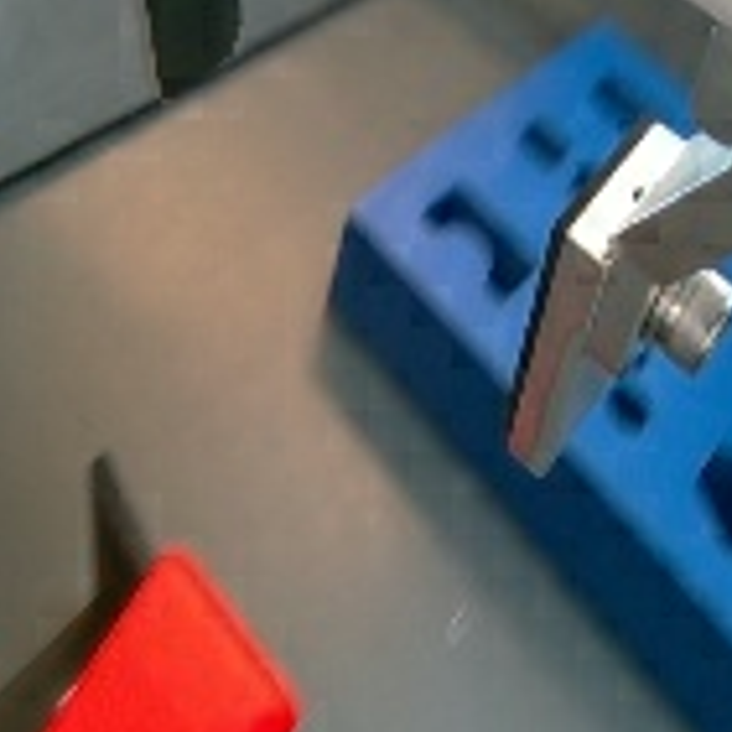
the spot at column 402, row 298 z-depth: 364 mm
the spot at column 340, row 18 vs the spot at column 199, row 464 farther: the spot at column 340, row 18
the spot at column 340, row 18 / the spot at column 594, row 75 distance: 165 mm
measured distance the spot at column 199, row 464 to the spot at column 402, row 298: 105 mm
